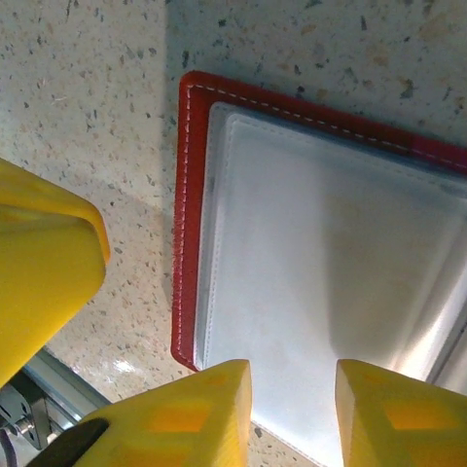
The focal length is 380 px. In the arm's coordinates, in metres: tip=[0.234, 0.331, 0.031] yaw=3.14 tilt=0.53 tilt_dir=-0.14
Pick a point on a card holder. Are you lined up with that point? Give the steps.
Card holder: at (382, 320)
Where the gripper would land: (308, 359)
Offset right in the image ≈ 0.019 m
Offset up in the image ≈ 0.019 m
Image right, in the arm's axes = (cos(yaw), sin(yaw)) = (cos(3.14), sin(3.14)) = (-1.000, 0.002)
Image up, in the arm's axes = (-sin(yaw), cos(yaw)) = (-0.002, -1.000)
Move = offset right · image right + offset up · image up = 0.019 · (-1.000, 0.002) + 0.019 · (-0.002, -1.000) = (-0.019, -0.019) m
Target = tip + move = (0.234, 0.331) + (-0.019, -0.019) = (0.215, 0.312) m
Distance to move = √((-0.019)² + (-0.019)²) = 0.027 m
Lined up (within 0.02 m)? 0.027 ≥ 0.02, so no
